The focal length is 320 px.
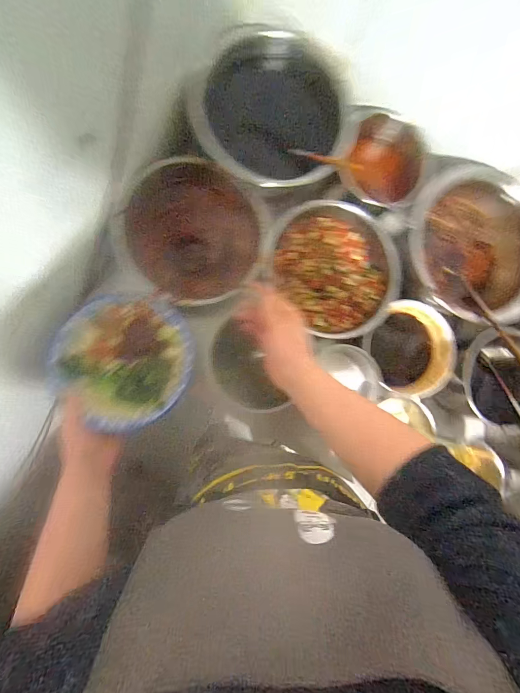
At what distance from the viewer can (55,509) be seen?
411 millimetres

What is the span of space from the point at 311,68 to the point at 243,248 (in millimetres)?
302

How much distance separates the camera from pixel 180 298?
521 millimetres

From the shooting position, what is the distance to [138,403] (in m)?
0.48

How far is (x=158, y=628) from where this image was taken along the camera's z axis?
0.644ft

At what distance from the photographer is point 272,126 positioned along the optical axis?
0.55 meters

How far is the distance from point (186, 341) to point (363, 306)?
0.34 m

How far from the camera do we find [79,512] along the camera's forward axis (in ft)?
1.39

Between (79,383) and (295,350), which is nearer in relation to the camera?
(295,350)

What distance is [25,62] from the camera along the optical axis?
0.27 metres

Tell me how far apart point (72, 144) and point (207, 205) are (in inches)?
8.22

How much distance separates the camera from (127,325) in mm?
494

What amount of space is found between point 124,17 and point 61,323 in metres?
0.37

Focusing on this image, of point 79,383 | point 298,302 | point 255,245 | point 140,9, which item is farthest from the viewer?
point 298,302

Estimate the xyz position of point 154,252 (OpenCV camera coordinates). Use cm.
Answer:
(-17.1, -15.1, 51.7)

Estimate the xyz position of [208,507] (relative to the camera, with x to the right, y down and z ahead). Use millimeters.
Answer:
(-45, 142, 283)

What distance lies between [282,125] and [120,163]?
0.28 meters

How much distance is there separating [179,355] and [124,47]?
37.9 cm

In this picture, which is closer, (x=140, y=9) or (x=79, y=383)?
(x=140, y=9)

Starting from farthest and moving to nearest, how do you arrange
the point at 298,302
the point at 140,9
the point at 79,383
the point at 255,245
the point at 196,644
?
the point at 298,302 → the point at 255,245 → the point at 79,383 → the point at 140,9 → the point at 196,644

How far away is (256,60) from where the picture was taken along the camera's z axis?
0.51 meters

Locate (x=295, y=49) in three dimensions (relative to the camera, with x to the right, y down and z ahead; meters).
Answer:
(0.056, -0.465, 0.502)

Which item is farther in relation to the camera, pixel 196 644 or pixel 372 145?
pixel 372 145
